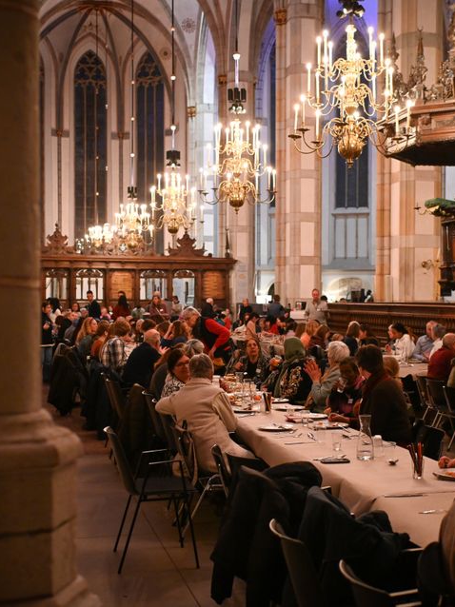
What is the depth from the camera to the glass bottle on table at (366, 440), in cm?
477.0
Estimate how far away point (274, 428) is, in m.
5.926
